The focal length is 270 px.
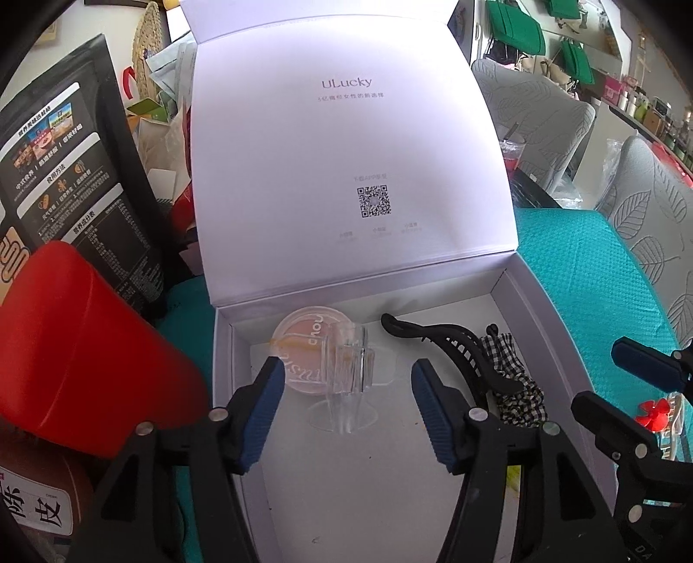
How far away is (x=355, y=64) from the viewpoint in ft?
0.448

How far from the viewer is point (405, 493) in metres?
0.131

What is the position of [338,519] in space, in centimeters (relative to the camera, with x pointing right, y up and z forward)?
(-0.4, -14.3, 12.3)

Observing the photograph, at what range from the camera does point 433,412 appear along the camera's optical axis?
0.275 ft

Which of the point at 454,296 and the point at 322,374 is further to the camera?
the point at 454,296

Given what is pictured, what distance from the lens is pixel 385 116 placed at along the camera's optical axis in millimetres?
145

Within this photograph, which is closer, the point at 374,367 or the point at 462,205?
the point at 462,205

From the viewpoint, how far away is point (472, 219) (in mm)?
163

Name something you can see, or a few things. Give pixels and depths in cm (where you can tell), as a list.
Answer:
- open white box (533, 321): 16.2 cm
- yellow glimpse (513, 472): 11.3 cm
- clear plastic stand (349, 373)
- black printed bag (65, 173)
- round pink compact (303, 347): 15.3 cm
- red pouch (74, 368)

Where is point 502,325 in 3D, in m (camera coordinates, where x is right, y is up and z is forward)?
(0.133, -0.027, 0.195)

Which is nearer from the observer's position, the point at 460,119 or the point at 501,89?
the point at 460,119

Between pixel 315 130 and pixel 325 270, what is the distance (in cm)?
8.9

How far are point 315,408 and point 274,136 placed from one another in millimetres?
180

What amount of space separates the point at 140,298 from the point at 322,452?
0.194 meters

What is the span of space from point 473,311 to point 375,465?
143mm

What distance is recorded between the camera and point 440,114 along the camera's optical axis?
0.148 metres

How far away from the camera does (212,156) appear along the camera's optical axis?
0.454ft

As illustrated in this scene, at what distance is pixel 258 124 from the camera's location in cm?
13.8
